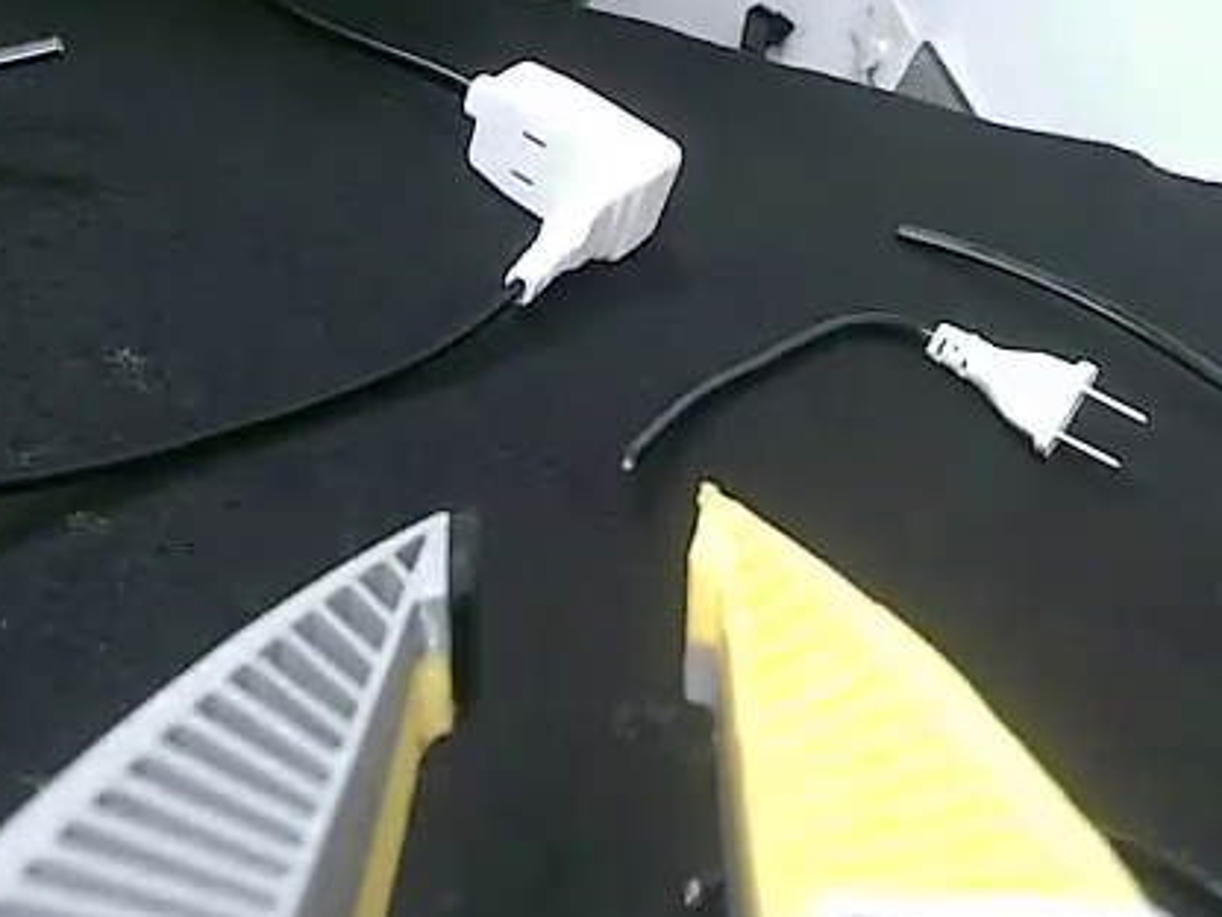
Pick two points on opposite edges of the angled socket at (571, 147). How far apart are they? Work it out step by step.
Real span ≈ 5.2 cm
Opposite edges: (545, 66), (608, 262)
Span in the image = √((608 − 545)² + (262 − 66)²) = 206 px
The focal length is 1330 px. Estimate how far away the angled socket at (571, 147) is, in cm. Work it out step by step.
Distance = focal length × real span / span in the image = 1330 × 5.2 / 206 = 33.6 cm
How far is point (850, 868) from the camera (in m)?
0.089
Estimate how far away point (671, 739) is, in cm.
22.3
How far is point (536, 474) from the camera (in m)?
0.259
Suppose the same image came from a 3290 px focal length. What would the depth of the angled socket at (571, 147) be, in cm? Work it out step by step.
Distance = focal length × real span / span in the image = 3290 × 5.2 / 206 = 83.0 cm
